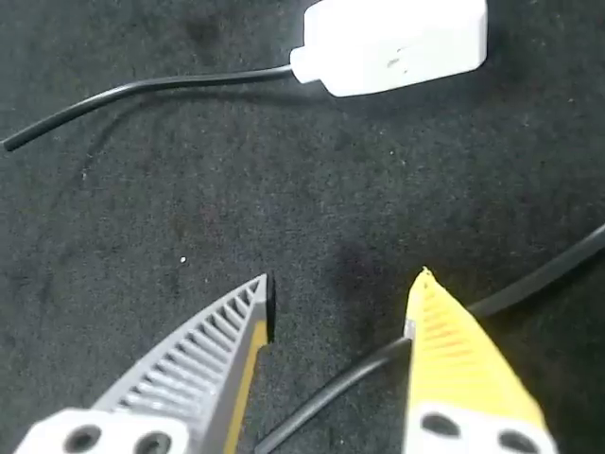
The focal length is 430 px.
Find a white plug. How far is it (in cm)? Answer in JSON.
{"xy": [366, 46], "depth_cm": 12.1}
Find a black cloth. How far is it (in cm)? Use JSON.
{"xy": [465, 175], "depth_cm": 13.1}
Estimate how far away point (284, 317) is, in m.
0.147
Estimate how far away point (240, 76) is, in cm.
16.1
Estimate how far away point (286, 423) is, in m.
0.142
